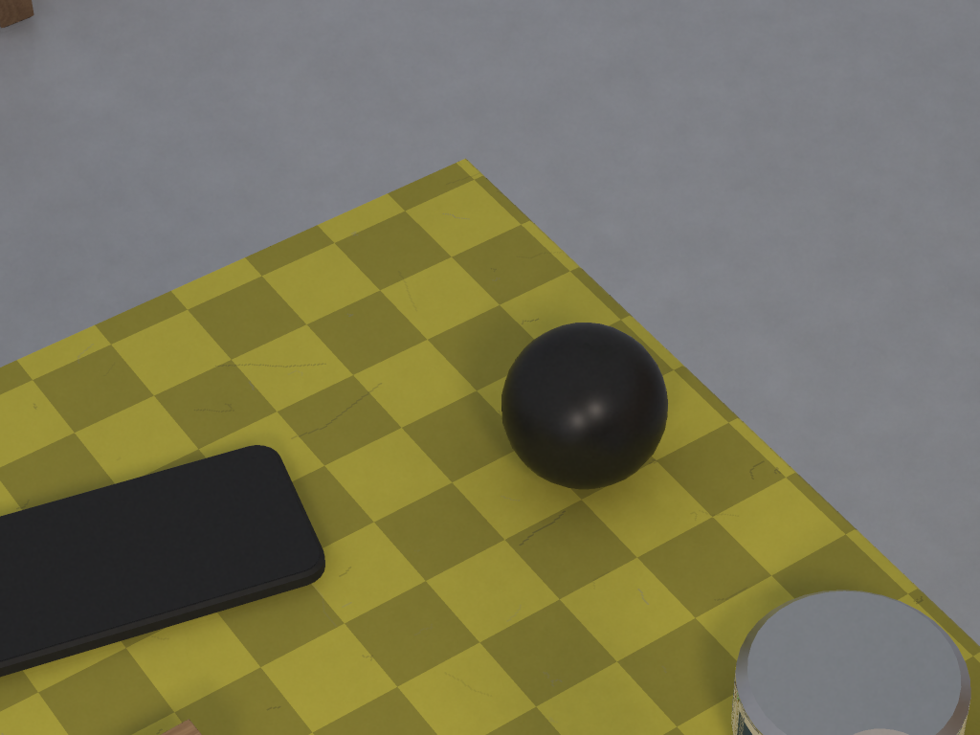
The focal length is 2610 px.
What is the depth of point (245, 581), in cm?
101.2
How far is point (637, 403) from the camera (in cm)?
101.6
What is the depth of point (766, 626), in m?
0.959
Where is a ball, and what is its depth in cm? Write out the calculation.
Position in the image: (584, 406)
Edges: (501, 406), (667, 406)
Size in pixels = 667 - 501 = 166 px
Actual size ≈ 6.5 cm
Distance = focal length × actual size / size in pixels = 2610 × 6.5 / 166 = 102.2 cm
